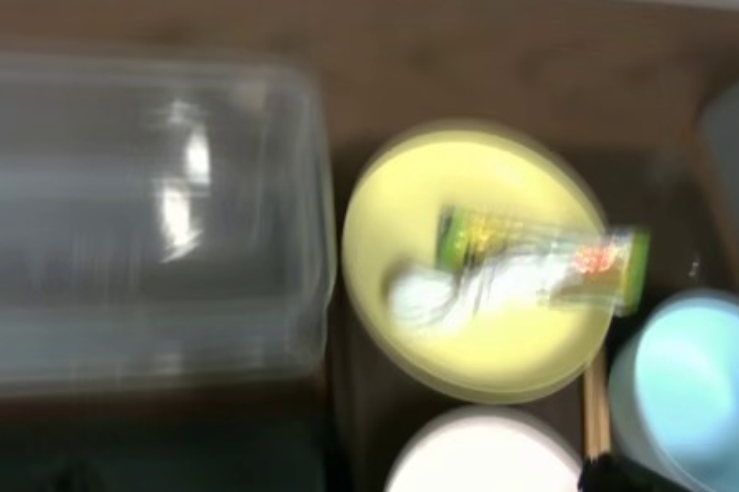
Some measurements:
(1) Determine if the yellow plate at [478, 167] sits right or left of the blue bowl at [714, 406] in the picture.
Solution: Left.
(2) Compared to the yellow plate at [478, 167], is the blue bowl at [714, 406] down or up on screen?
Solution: Down.
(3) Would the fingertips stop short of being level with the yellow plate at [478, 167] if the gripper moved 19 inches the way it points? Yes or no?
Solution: No.
